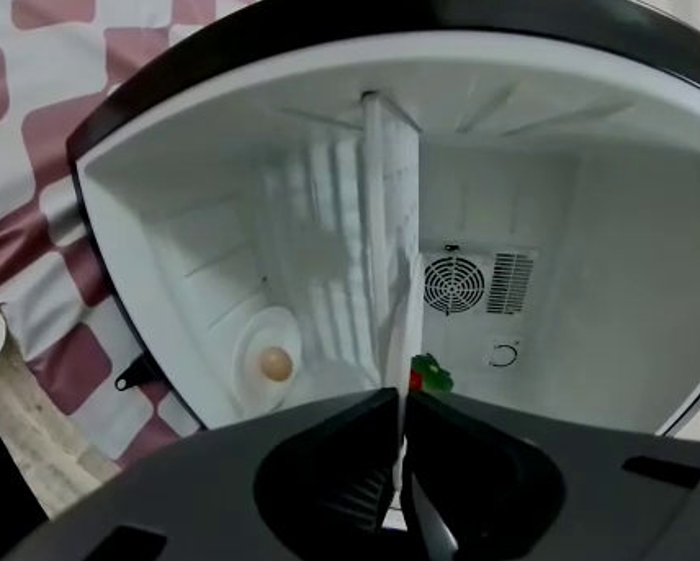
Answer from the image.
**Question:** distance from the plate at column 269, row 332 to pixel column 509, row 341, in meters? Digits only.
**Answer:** 0.337

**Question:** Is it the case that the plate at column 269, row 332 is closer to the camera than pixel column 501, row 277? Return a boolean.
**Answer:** False

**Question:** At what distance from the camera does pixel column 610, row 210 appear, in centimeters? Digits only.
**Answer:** 13.0

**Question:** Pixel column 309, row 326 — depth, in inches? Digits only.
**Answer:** 16.1

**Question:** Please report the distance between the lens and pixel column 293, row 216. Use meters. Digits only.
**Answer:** 0.320

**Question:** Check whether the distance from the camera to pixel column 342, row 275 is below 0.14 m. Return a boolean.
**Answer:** False

